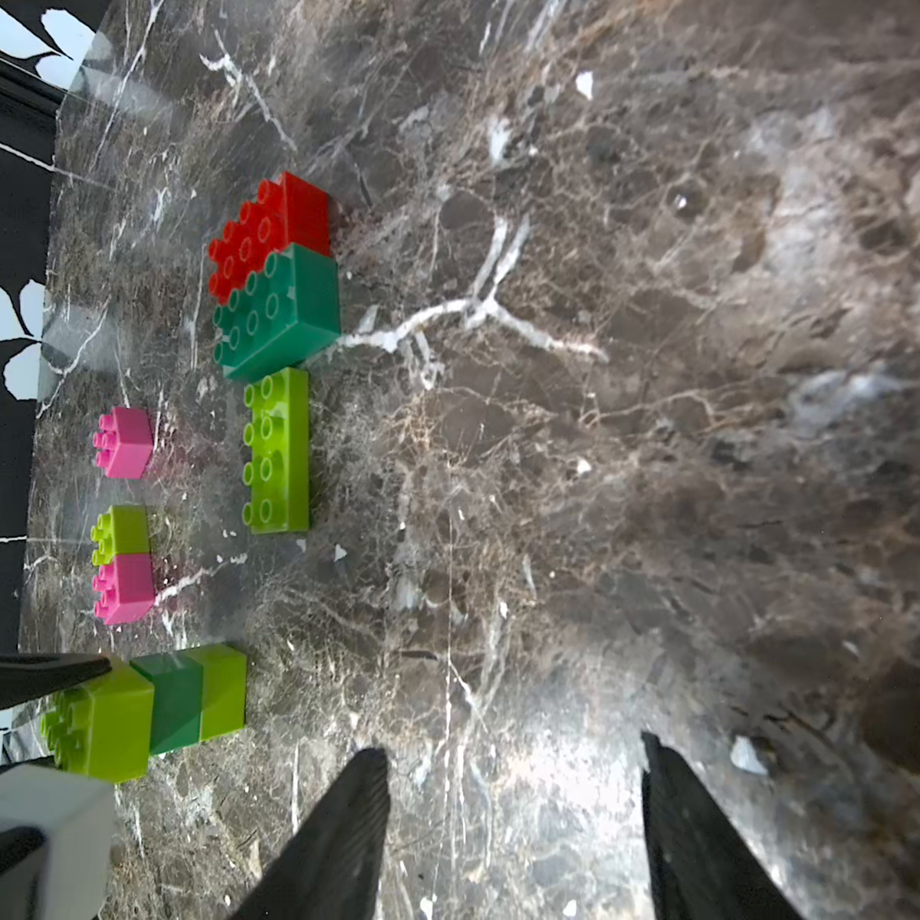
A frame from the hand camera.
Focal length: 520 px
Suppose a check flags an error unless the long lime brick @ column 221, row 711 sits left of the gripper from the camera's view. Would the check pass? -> Yes.
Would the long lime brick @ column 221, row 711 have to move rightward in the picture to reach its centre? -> Yes.
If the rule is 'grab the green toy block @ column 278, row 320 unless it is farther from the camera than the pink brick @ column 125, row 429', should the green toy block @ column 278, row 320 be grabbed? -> Yes.
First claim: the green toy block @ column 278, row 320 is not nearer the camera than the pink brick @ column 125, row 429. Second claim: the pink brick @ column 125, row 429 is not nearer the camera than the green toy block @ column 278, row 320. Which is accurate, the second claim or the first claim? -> The second claim.
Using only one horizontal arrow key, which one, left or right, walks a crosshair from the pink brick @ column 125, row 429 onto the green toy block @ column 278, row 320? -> Right.
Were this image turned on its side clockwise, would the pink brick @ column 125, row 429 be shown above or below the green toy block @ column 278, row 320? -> Above.
